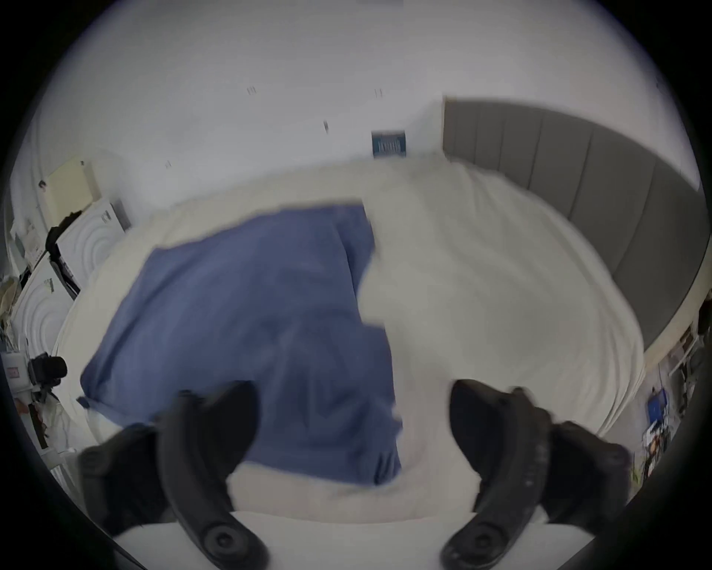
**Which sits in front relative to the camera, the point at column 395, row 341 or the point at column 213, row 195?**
The point at column 395, row 341

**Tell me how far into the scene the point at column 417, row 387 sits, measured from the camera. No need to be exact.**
195 mm

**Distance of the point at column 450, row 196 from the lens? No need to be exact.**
468 mm

